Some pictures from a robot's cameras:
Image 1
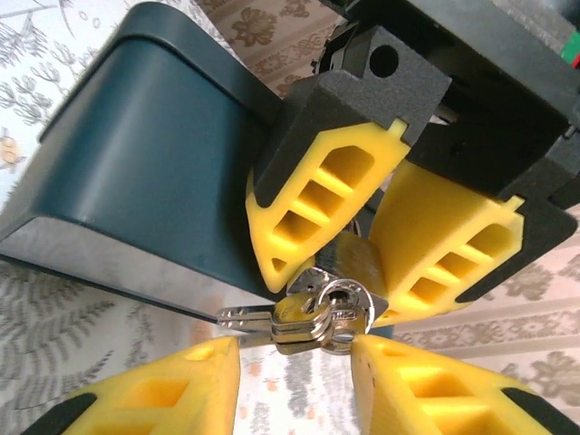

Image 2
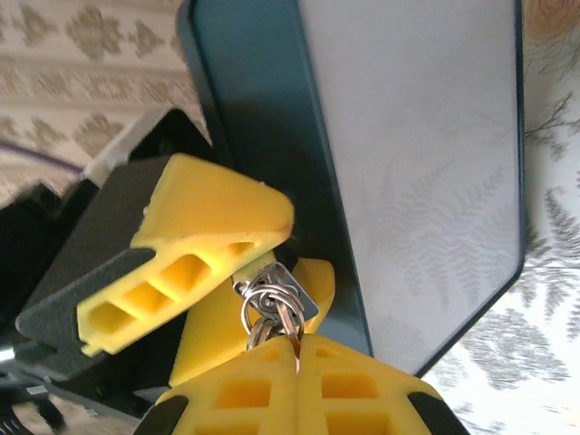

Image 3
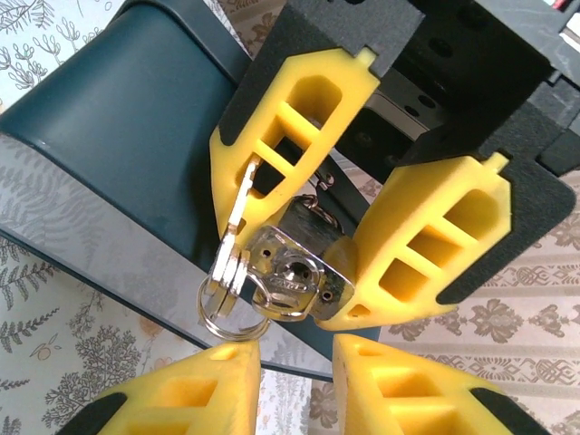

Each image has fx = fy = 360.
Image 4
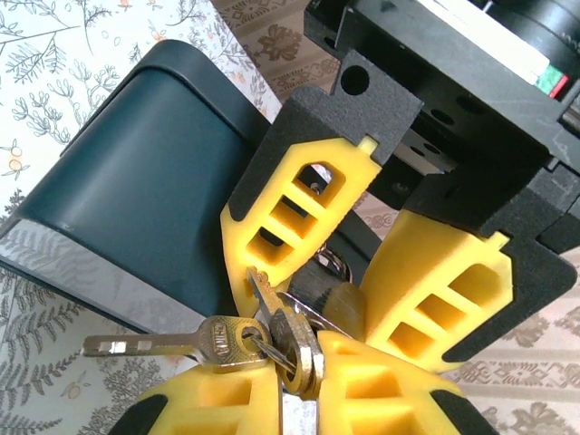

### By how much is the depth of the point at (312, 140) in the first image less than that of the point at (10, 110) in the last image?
14.2 centimeters.

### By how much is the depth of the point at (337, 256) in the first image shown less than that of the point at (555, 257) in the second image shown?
8.5 centimeters.

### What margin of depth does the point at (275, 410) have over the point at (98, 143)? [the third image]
39.0 centimeters.

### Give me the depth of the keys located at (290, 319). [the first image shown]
10.0 centimeters.

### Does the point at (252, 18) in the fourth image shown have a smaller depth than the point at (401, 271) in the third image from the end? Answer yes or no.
No.

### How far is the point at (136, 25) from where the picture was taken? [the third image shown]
9.7 centimeters.

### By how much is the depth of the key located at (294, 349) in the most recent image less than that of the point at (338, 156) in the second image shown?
3.6 centimeters.

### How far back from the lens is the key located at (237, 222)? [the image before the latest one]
8.7 centimeters.

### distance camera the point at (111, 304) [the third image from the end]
9.6 centimeters.

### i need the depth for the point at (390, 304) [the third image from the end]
13.2 centimeters.

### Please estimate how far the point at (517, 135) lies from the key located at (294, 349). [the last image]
6.3 centimeters.

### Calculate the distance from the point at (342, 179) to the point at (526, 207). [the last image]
3.9 centimeters.

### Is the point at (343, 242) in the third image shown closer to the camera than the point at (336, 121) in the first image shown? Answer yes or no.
No.

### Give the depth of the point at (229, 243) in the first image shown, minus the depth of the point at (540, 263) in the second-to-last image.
-45.5 centimeters.

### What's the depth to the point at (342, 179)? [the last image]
8.2 centimeters.

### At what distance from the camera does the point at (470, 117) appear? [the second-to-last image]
9.3 centimeters.

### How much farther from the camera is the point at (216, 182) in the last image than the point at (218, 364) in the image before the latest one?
4.1 centimeters.

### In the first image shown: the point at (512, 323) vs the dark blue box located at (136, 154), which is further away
The point at (512, 323).

